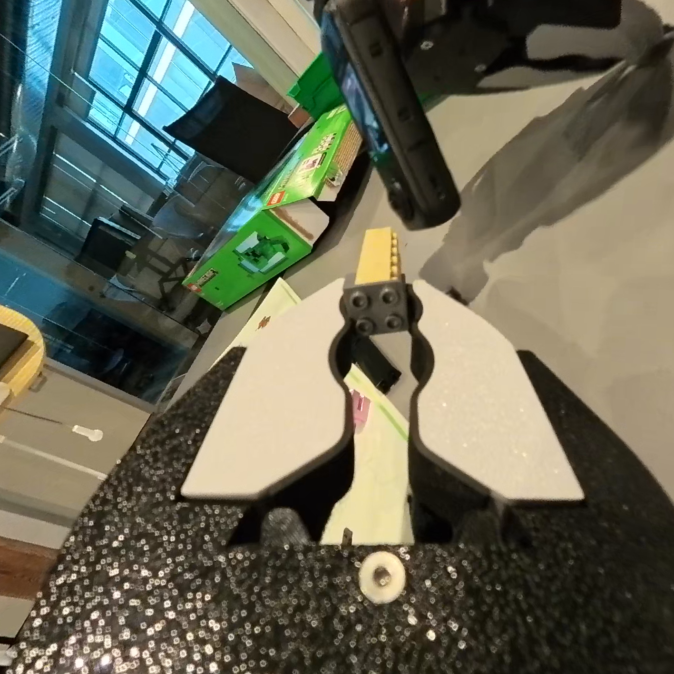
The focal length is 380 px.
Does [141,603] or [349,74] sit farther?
[349,74]

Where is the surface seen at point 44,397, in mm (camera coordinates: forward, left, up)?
(3269, 2227, -447)

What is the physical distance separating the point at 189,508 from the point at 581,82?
324mm

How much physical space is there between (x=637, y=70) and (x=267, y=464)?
29.0 cm

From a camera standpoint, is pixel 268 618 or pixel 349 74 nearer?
pixel 268 618

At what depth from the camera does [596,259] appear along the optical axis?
157mm

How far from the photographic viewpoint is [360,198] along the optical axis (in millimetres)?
450

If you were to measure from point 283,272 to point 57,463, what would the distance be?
3.553 meters

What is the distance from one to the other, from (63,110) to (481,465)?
615.1cm

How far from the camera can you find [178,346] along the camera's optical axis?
4.019 metres

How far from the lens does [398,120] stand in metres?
0.169

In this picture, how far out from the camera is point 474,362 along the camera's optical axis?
0.291ft

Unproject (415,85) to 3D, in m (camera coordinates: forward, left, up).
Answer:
(0.202, -0.045, 0.141)

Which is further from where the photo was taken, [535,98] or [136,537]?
[535,98]

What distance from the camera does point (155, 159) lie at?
5.100 m

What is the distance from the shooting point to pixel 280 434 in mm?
76

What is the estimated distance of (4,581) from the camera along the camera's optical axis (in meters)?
1.932

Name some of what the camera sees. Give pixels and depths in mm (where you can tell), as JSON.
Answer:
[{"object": "pink pig", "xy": [361, 410]}, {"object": "black brick", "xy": [378, 363], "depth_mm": 229}, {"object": "green set box", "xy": [262, 245], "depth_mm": 483}, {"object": "long yellow brick", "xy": [378, 257], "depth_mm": 119}, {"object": "open instruction booklet", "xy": [376, 467], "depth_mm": 197}]
